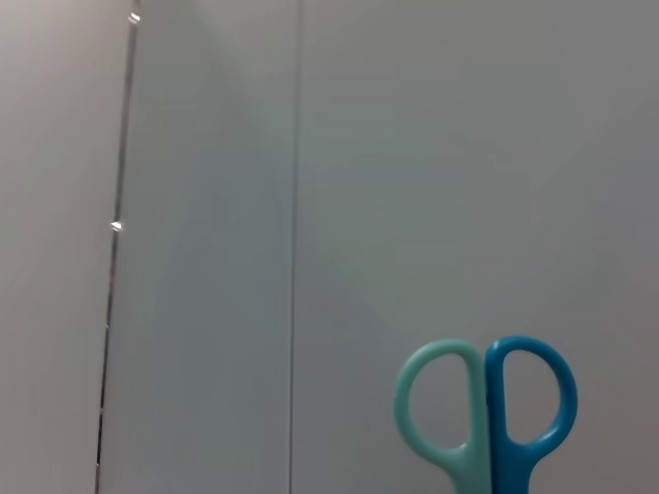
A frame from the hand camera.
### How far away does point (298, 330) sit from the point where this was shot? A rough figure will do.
58 centimetres or so.

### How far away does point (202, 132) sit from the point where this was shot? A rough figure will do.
75 centimetres or so.

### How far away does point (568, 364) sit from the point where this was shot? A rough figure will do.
39 centimetres or so.

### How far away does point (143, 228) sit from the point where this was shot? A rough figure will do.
83 centimetres or so.

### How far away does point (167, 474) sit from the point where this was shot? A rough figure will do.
71 centimetres or so.

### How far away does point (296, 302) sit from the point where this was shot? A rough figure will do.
59 centimetres or so.

